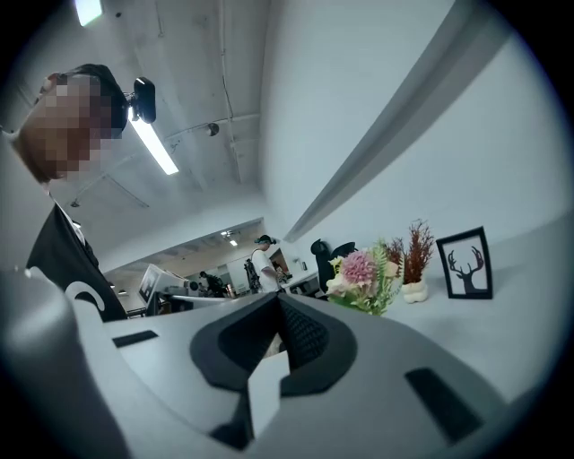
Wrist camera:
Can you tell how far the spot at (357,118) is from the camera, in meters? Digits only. 0.52
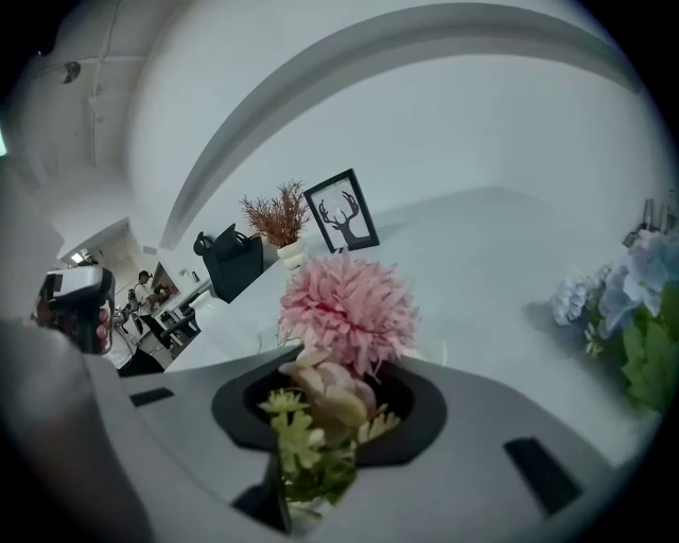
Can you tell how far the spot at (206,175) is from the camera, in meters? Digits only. 0.85
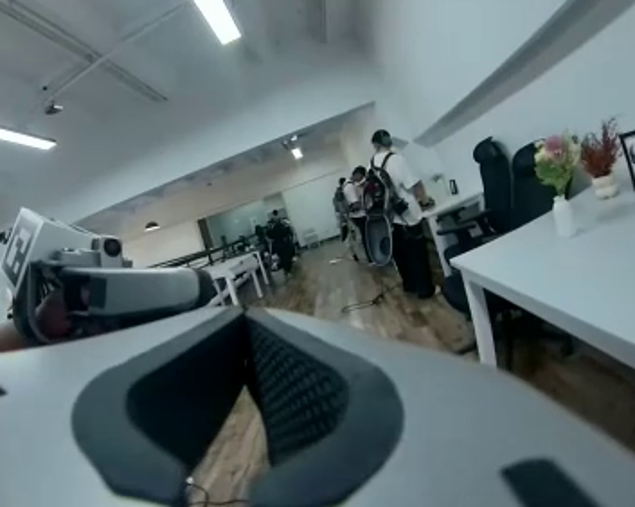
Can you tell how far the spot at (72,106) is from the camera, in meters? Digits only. 2.27
